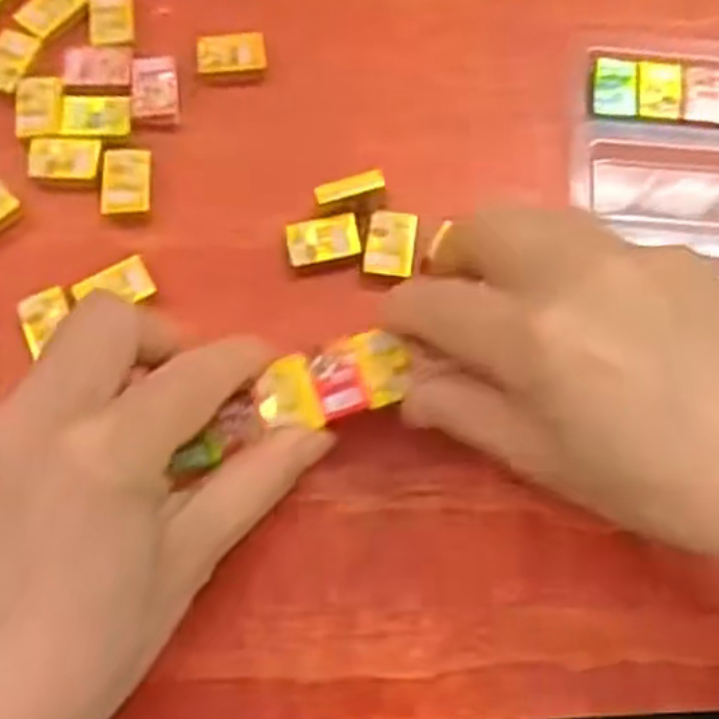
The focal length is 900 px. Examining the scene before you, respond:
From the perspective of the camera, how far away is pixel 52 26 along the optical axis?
1.156 feet

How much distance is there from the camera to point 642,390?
0.703ft

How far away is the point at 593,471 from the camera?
0.740 feet

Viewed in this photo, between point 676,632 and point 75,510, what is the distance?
0.194 metres

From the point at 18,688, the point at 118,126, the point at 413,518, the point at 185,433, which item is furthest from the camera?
the point at 118,126

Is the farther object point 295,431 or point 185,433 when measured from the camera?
point 295,431

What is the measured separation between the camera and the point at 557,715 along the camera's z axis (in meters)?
0.288

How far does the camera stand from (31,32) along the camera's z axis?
351 mm

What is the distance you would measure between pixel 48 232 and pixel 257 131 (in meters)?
0.085

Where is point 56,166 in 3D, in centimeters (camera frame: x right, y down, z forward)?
(-11.1, -7.1, 33.5)

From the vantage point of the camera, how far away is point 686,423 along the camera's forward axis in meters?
0.213

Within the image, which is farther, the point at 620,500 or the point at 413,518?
the point at 413,518

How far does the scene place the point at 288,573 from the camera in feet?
0.996

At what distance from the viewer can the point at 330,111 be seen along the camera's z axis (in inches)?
13.71

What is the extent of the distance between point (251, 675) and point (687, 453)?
0.158m

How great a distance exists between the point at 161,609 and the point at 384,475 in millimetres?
96

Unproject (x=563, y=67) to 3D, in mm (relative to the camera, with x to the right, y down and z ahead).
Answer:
(79, -114, 342)

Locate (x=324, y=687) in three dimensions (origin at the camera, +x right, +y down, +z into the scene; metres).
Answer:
(-0.011, 0.104, 0.294)

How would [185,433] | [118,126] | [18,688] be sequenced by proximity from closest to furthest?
[18,688] < [185,433] < [118,126]

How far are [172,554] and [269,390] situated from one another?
67mm

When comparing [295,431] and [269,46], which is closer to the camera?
[295,431]

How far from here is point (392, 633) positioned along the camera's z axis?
29.7cm

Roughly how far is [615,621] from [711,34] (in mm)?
228
